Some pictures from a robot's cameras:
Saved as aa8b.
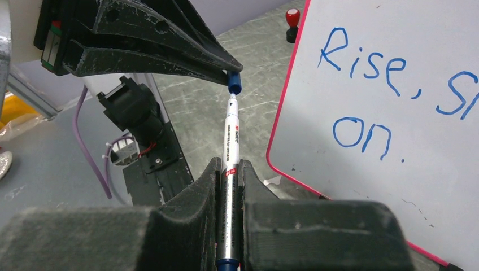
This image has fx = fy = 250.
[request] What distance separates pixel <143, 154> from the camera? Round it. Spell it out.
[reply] fifty-one centimetres
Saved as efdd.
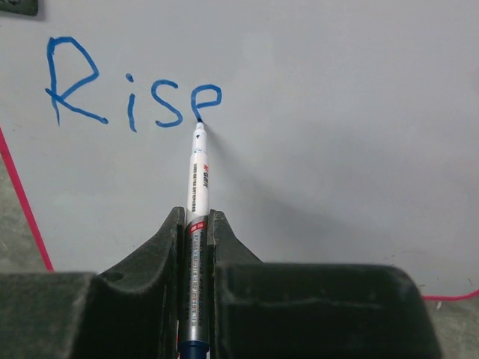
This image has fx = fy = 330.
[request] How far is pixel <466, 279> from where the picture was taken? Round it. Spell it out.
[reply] thirty-three centimetres
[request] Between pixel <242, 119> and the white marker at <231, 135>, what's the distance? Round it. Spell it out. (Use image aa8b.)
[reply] thirty-seven centimetres
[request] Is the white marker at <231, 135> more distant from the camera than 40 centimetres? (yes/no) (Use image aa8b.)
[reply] no
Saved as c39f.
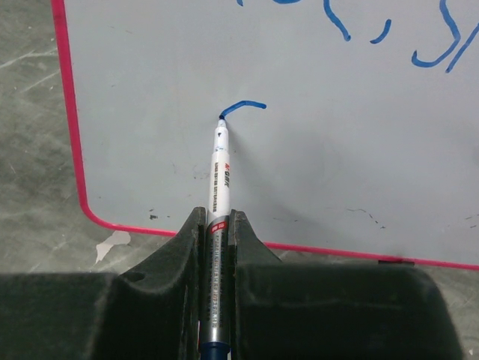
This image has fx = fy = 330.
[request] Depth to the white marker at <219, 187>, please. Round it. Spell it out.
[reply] fifteen centimetres
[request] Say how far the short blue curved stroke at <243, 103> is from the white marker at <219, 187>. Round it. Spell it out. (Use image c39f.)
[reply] six centimetres
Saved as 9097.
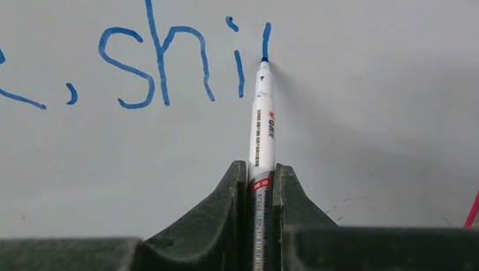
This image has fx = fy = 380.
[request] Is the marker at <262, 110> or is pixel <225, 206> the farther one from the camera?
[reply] the marker at <262, 110>
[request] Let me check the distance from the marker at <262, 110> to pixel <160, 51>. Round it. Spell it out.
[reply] six centimetres
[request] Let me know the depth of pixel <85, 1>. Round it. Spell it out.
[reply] seventeen centimetres
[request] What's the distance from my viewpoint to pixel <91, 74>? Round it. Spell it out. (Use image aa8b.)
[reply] fifteen centimetres
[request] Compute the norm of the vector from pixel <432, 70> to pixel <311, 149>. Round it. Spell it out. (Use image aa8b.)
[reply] seventeen centimetres
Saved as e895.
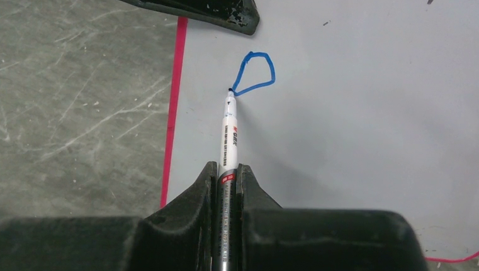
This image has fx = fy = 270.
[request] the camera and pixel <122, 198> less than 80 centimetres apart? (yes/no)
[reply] yes
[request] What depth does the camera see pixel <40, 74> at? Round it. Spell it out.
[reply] thirty-five centimetres
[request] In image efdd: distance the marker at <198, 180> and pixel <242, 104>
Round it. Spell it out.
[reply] six centimetres
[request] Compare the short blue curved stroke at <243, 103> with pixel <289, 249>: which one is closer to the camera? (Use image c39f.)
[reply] the short blue curved stroke at <243, 103>
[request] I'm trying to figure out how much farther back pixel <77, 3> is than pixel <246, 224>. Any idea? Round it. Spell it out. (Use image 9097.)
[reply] six centimetres
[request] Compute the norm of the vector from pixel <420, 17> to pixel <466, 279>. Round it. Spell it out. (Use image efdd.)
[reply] twenty-seven centimetres
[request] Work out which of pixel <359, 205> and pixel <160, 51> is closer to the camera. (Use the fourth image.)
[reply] pixel <160, 51>
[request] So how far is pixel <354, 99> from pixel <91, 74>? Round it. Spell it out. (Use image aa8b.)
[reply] twenty-eight centimetres
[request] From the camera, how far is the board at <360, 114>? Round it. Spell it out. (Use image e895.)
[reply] twenty-one centimetres
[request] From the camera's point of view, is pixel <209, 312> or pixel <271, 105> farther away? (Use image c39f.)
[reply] pixel <271, 105>
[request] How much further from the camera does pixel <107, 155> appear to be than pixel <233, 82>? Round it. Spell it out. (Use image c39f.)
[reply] three centimetres
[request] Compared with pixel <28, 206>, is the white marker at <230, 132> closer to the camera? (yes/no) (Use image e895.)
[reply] yes
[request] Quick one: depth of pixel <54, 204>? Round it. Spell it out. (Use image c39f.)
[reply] twenty-seven centimetres
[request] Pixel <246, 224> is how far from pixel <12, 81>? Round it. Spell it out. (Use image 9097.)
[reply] fifteen centimetres
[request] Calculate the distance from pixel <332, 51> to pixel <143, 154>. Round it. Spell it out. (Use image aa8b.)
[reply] forty-one centimetres
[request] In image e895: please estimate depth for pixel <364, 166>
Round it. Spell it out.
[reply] twenty-five centimetres
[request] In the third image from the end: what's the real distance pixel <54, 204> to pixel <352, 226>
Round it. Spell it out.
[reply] twenty-four centimetres
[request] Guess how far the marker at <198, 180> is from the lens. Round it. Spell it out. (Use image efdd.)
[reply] fifteen centimetres
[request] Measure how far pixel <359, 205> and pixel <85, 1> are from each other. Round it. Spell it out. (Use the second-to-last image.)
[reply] twenty-one centimetres
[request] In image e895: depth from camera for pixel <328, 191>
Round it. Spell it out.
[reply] twenty-seven centimetres
